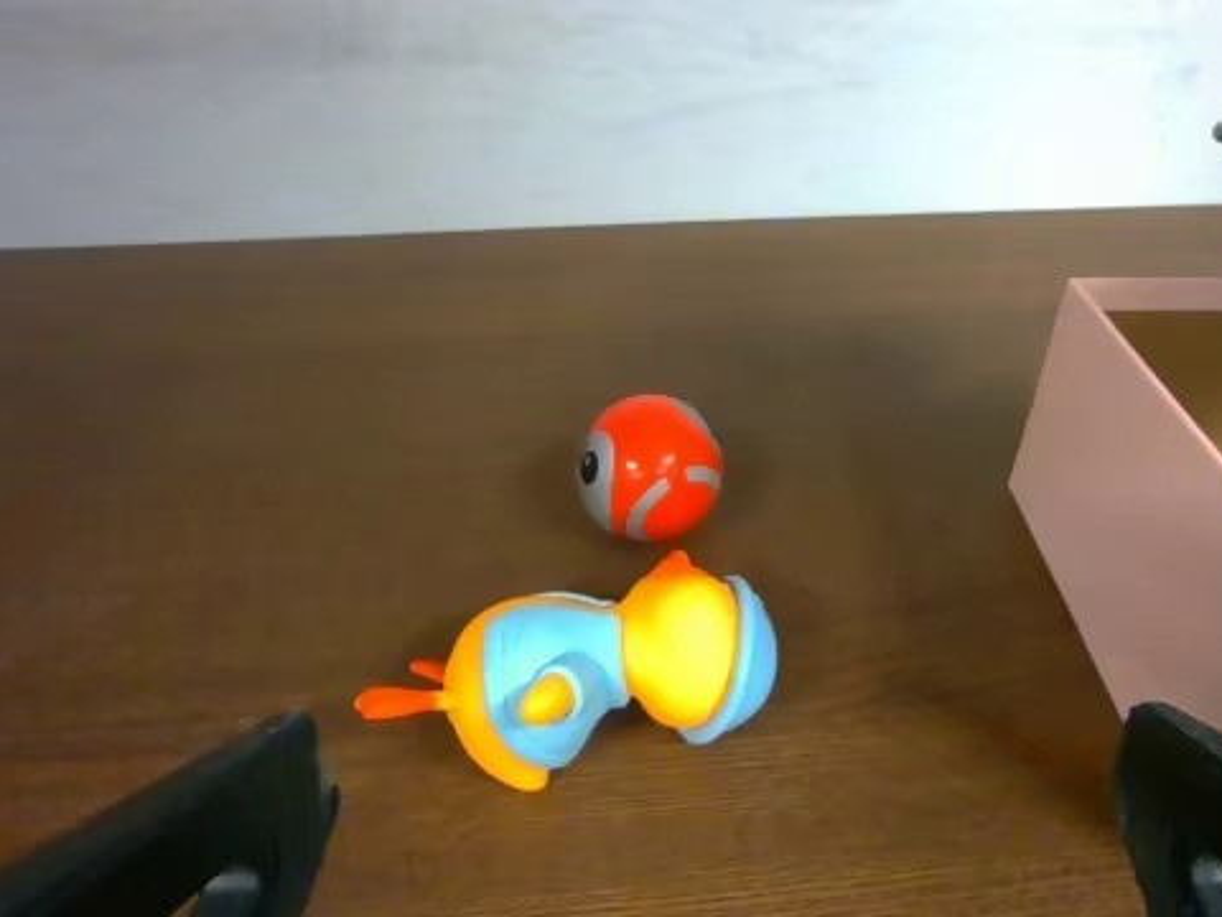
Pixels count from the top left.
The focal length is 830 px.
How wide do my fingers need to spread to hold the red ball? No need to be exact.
About 55 mm
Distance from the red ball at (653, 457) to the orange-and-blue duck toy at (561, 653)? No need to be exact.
About 95 mm
